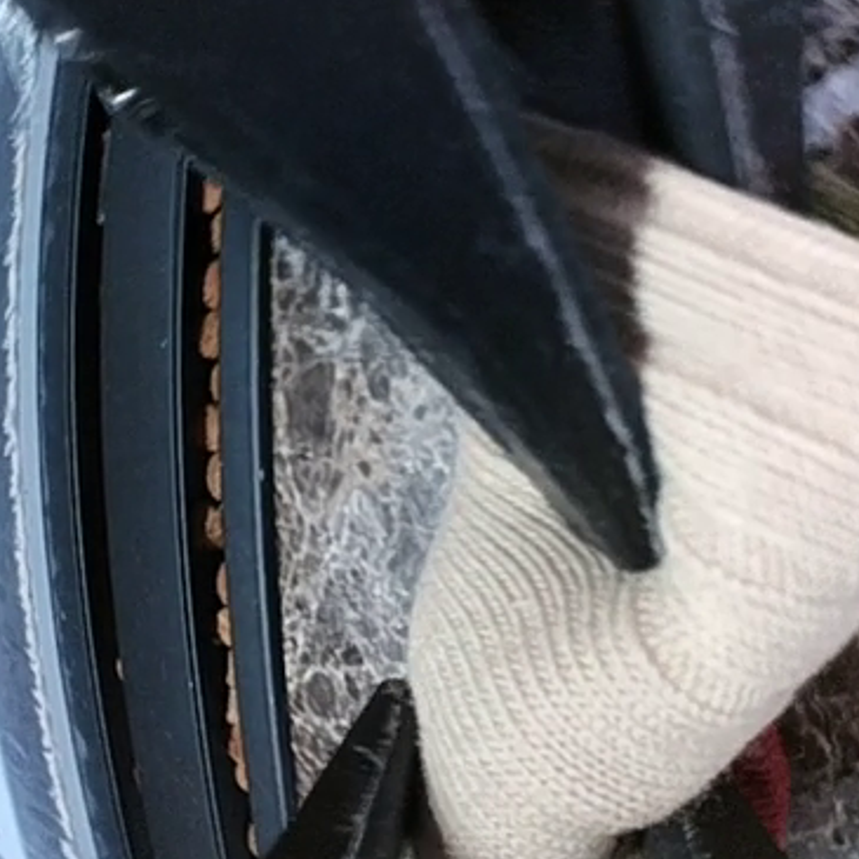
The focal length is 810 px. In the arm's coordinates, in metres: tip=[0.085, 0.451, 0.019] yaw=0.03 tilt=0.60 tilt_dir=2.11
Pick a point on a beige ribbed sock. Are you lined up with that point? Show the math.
Beige ribbed sock: pixel (584, 690)
Spot straight below the gripper: (522, 753)
Offset right in the picture ≈ 0.016 m
Offset up in the picture ≈ 0.020 m
Picture right, in the arm's axes = (cos(yaw), sin(yaw)) = (cos(0.03), sin(0.03)) = (1.000, 0.030)
Picture up, in the arm's axes = (-sin(yaw), cos(yaw)) = (-0.030, 1.000)
Move = offset right × picture right + offset up × picture up = 0.016 × (1.000, 0.030) + 0.020 × (-0.030, 1.000) = (0.015, 0.020) m
New position = tip + move = (0.085, 0.451) + (0.015, 0.020) = (0.100, 0.471) m
Length of the move = √(0.015² + 0.020²) = 0.025 m
Lined up (within 0.02 m)? 0.025 ≥ 0.02, so no
